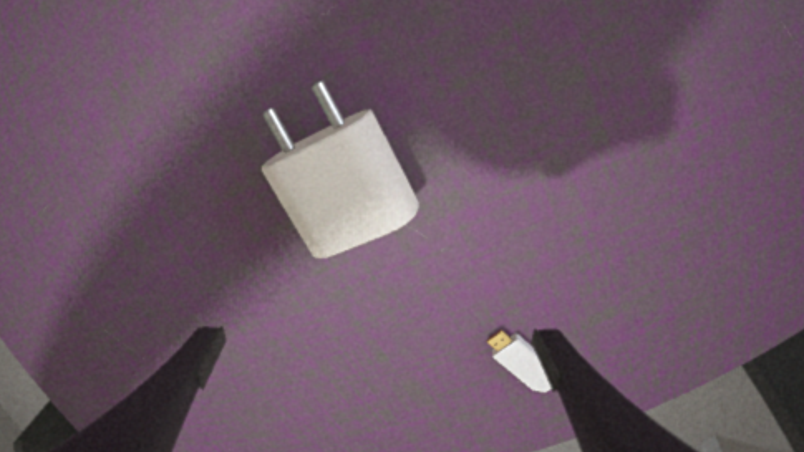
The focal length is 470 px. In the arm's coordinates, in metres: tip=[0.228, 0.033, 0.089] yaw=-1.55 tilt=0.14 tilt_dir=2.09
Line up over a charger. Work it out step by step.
Charger: pixel (339, 181)
Spot straight below the gripper: (402, 217)
Gap right in the picture ≈ -0.018 m
Gap up in the picture ≈ 0.021 m
Picture right, in the arm's axes = (cos(yaw), sin(yaw)) = (cos(-1.55), sin(-1.55)) = (0.021, -1.000)
Picture up, in the arm's axes = (-sin(yaw), cos(yaw)) = (1.000, 0.021)
Move = gap right · picture right + gap up · picture up = -0.018 · (0.021, -1.000) + 0.021 · (1.000, 0.021) = (0.021, 0.018) m
Goal = tip + move = (0.228, 0.033) + (0.021, 0.018) = (0.249, 0.051) m
Length of the move = √(0.021² + 0.018²) = 0.028 m
Already lined up (within 0.02 m)? 0.028 ≥ 0.02, so no
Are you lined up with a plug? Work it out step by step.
Plug: pixel (519, 360)
Spot straight below the gripper: (402, 217)
Gap right in the picture ≈ 0.052 m
Gap up in the picture ≈ -0.061 m
Picture right, in the arm's axes = (cos(yaw), sin(yaw)) = (cos(-1.55), sin(-1.55)) = (0.021, -1.000)
Picture up, in the arm's axes = (-sin(yaw), cos(yaw)) = (1.000, 0.021)
Move = gap right · picture right + gap up · picture up = 0.052 · (0.021, -1.000) + (-0.061) · (1.000, 0.021) = (-0.060, -0.053) m
Goal = tip + move = (0.228, 0.033) + (-0.060, -0.053) = (0.168, -0.020) m
Length of the move = √((-0.060)² + (-0.053)²) = 0.080 m
Lined up (within 0.02 m)? 0.080 ≥ 0.02, so no
